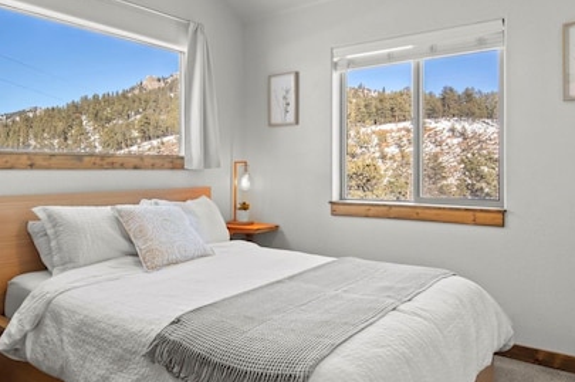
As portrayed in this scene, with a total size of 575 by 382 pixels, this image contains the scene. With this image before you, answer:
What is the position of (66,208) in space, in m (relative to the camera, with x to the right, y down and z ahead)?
(-1.29, 0.10, 2.75)

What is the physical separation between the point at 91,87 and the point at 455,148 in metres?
2.57

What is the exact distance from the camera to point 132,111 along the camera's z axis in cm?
353

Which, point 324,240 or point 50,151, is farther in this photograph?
point 324,240

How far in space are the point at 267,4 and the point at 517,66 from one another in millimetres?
2034

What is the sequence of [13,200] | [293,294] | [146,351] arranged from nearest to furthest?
[146,351]
[293,294]
[13,200]

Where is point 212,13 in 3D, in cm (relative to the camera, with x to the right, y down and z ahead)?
(-64, -150, 401)

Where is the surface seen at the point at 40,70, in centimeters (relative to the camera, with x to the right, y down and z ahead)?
(-158, -77, 298)

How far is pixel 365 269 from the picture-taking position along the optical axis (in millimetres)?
2565

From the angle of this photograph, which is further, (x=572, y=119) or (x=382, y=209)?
(x=382, y=209)

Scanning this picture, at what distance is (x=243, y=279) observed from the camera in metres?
2.40

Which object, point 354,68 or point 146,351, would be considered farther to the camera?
point 354,68

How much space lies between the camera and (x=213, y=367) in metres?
1.51

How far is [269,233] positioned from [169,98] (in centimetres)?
144

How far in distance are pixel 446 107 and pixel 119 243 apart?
7.89ft

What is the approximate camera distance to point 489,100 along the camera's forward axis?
334cm

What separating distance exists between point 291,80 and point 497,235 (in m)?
1.98

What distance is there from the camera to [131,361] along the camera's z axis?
1.74 meters

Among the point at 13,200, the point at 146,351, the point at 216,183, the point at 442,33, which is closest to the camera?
the point at 146,351

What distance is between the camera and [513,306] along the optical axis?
10.4ft

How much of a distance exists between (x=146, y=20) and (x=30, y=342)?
7.89 feet

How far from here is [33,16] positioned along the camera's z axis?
2.90 m

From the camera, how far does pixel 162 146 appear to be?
3.75 metres
